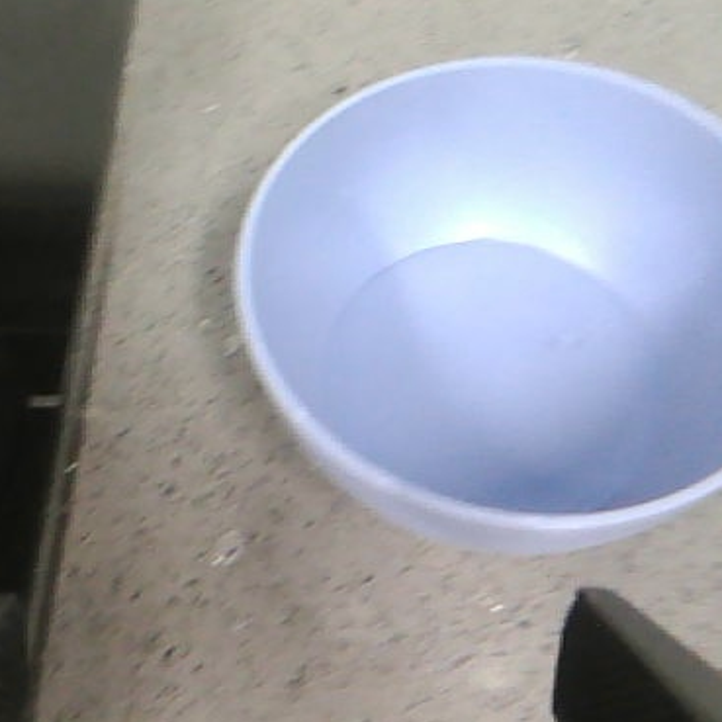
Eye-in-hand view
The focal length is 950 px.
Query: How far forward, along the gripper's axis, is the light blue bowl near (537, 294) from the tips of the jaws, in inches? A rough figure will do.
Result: ~8 in
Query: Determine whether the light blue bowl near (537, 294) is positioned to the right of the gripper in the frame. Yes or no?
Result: Yes
